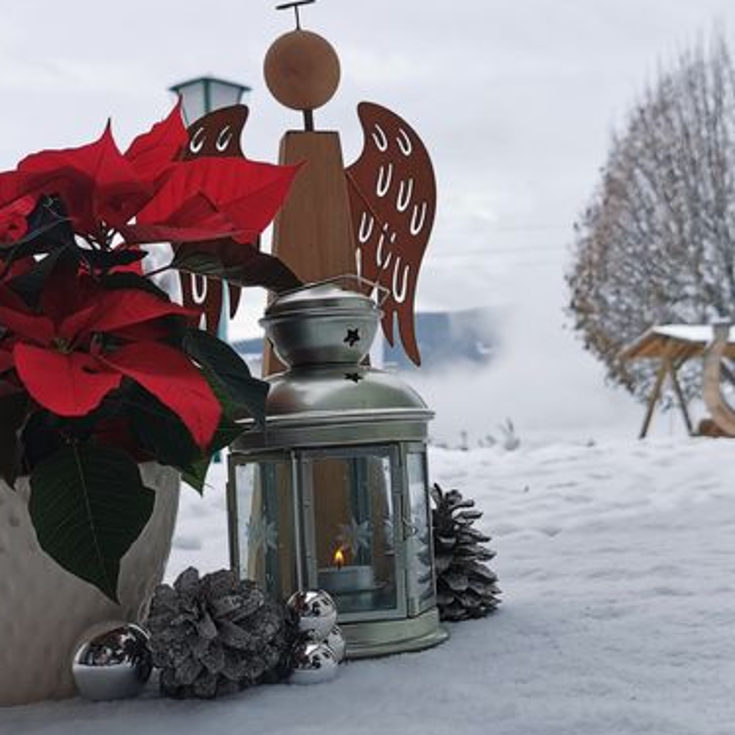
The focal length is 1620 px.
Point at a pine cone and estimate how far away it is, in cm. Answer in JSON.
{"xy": [217, 635], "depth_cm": 83.5}
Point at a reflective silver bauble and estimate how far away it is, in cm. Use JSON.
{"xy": [113, 663], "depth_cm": 83.2}
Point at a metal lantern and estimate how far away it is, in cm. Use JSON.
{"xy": [339, 480], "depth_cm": 99.6}
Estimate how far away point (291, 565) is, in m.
0.952
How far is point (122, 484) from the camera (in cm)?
79.6
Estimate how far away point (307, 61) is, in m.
1.084
